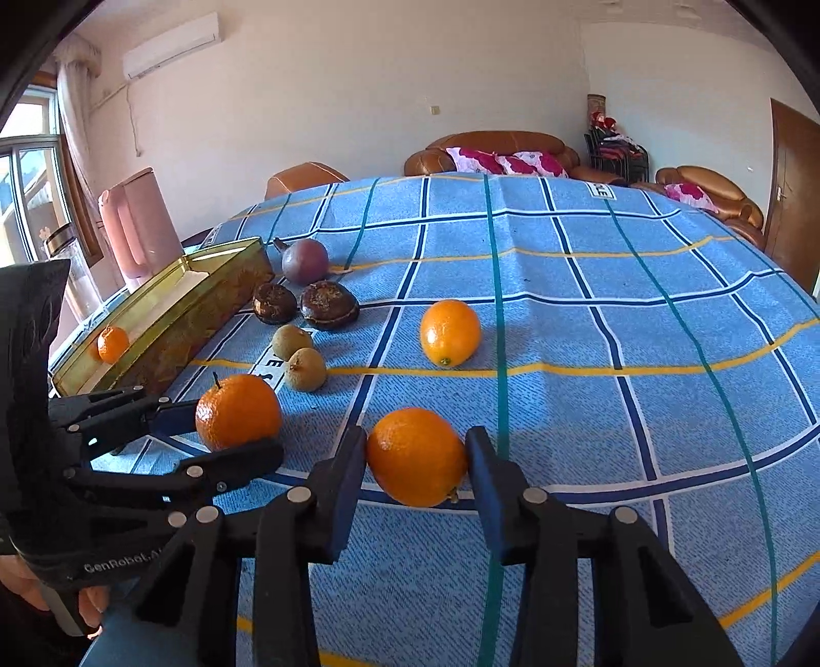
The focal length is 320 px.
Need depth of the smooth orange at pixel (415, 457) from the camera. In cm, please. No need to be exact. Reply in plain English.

The distance between the lens and the smooth orange at pixel (415, 457) is 10 centimetres.

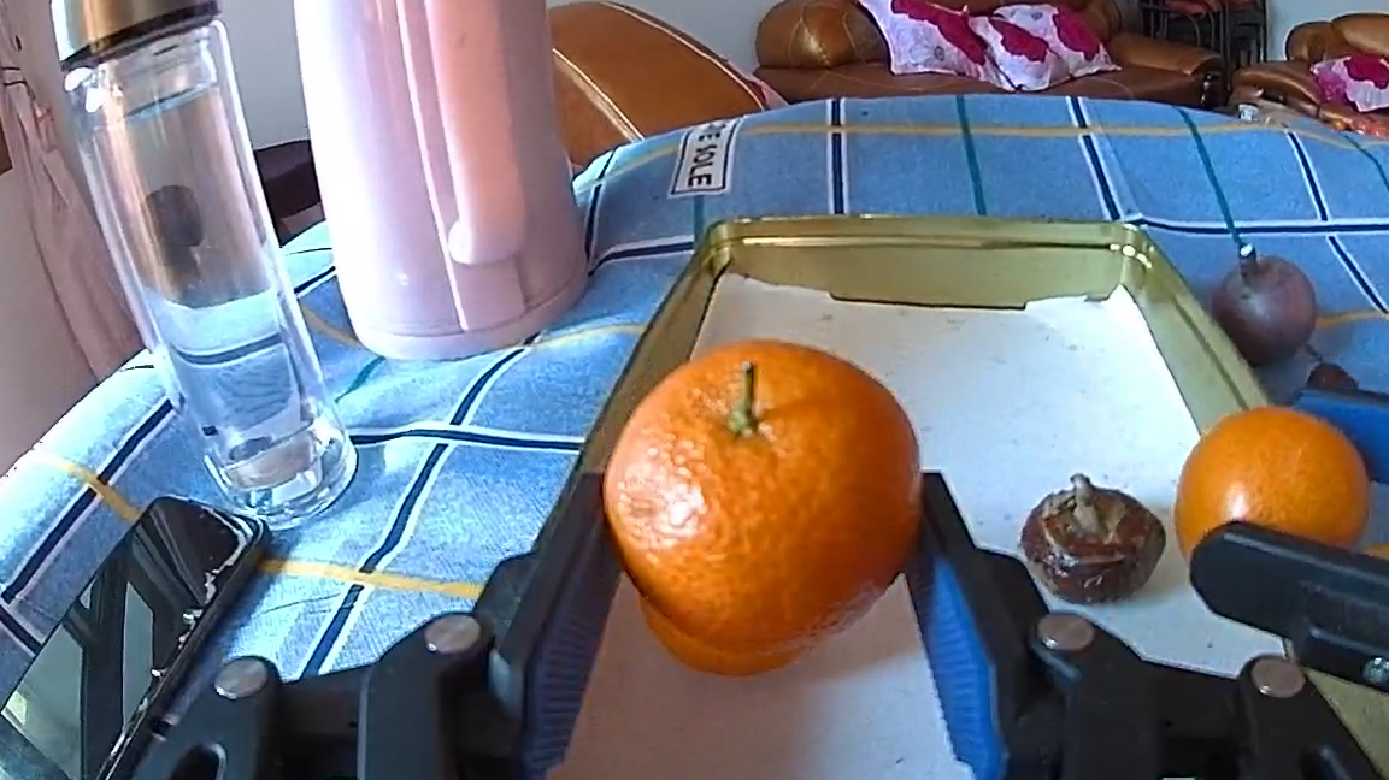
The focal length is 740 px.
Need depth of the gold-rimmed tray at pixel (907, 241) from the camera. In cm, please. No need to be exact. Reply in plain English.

The distance between the lens and the gold-rimmed tray at pixel (907, 241) is 32 centimetres.

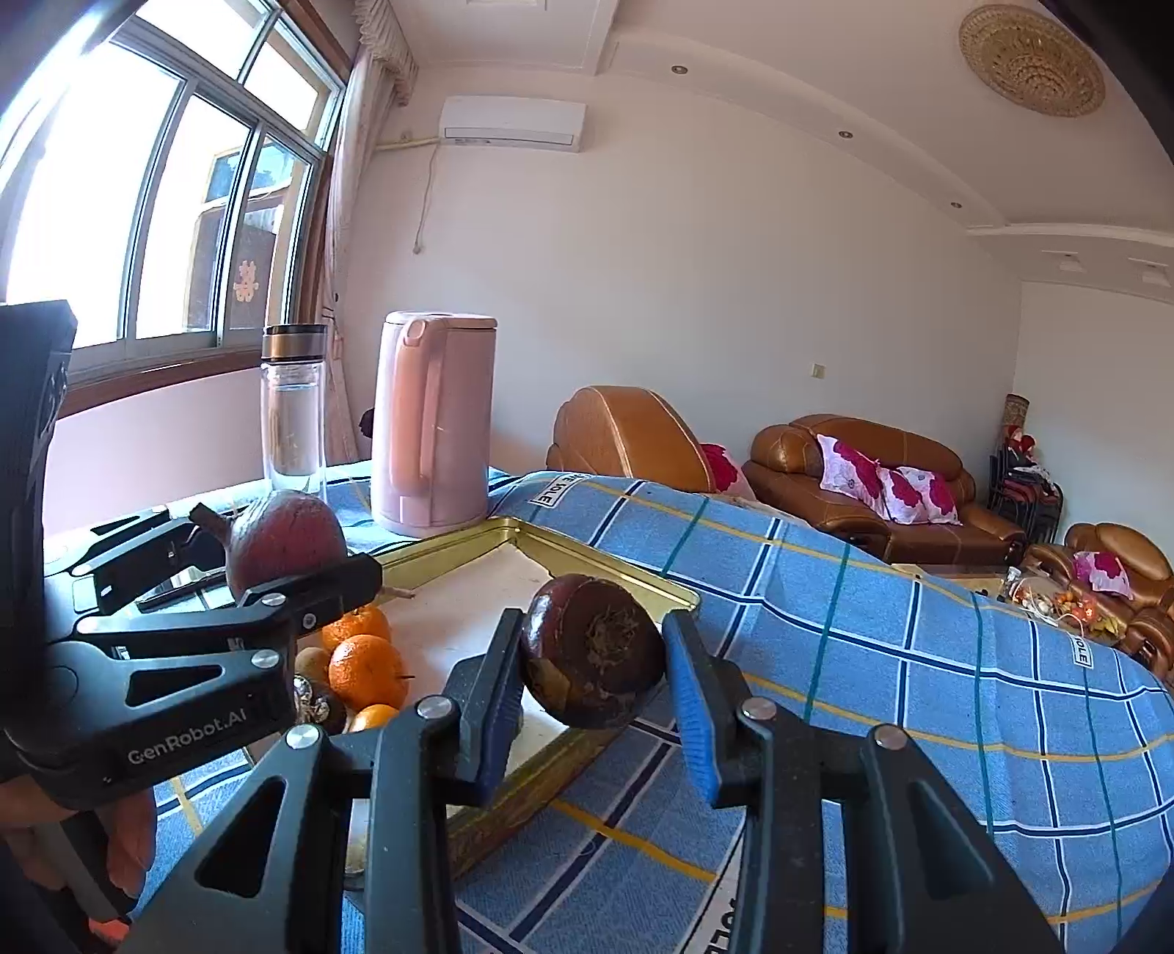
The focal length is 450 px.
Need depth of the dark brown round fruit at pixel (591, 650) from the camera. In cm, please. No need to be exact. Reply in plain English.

The distance between the lens and the dark brown round fruit at pixel (591, 650) is 10 centimetres.

